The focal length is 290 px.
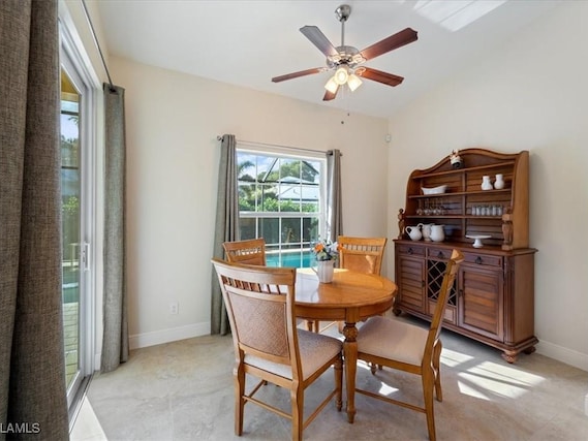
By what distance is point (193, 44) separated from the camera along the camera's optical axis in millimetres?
2688

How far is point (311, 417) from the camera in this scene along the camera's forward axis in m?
1.58

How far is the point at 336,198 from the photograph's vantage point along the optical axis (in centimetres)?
377

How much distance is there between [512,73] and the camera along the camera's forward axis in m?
2.89

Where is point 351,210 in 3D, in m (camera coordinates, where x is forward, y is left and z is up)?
(4.05, -0.81, 0.14)

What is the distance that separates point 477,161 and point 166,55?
336 cm

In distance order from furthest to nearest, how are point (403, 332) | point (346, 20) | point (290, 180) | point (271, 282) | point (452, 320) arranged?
1. point (290, 180)
2. point (452, 320)
3. point (346, 20)
4. point (403, 332)
5. point (271, 282)

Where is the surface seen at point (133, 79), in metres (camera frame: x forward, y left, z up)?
(2.79, 1.52, 1.35)

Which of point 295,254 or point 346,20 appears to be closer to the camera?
point 346,20

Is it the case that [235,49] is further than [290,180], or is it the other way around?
[290,180]

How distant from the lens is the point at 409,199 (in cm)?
376

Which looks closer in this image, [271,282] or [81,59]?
[271,282]

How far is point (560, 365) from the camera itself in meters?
2.49

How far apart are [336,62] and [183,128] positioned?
173 centimetres

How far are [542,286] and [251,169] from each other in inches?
126

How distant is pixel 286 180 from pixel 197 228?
126 centimetres

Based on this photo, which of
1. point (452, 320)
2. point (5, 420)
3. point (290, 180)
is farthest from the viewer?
point (290, 180)

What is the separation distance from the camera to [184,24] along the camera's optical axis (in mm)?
2477

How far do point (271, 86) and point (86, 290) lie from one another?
2.72m

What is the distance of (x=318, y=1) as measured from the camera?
7.61ft

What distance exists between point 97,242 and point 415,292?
10.6 ft

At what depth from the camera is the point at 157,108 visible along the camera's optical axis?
2.89 metres

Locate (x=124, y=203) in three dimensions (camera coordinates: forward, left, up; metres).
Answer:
(2.50, 1.44, 0.14)
